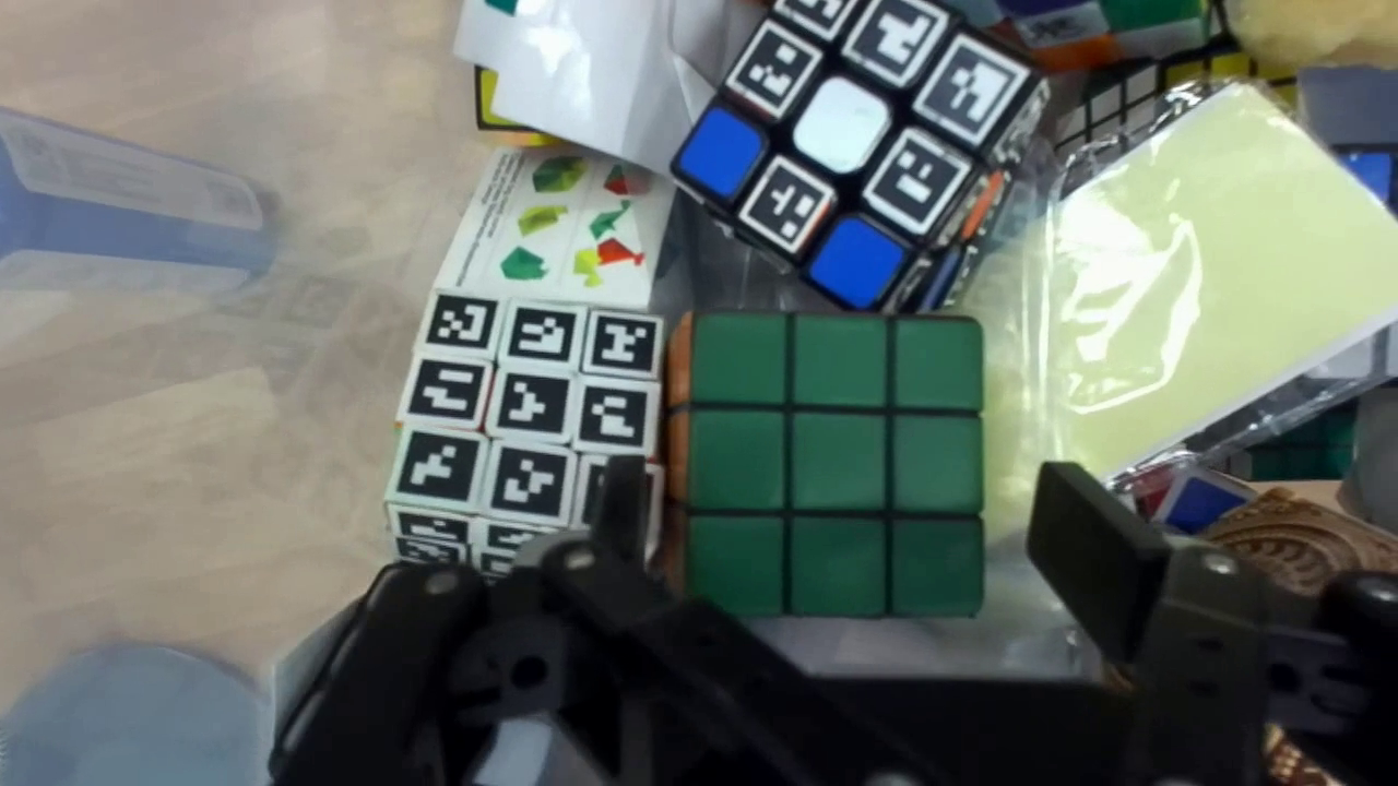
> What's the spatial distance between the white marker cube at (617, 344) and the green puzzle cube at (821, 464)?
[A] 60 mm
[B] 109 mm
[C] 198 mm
[A]
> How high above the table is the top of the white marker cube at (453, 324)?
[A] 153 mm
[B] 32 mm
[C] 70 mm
[A]
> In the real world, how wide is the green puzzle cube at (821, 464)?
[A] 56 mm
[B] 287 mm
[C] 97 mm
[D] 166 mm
[A]
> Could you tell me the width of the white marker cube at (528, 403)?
19 mm
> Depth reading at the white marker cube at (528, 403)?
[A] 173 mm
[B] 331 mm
[A]
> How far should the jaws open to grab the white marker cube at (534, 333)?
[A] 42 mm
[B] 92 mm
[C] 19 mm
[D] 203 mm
[C]
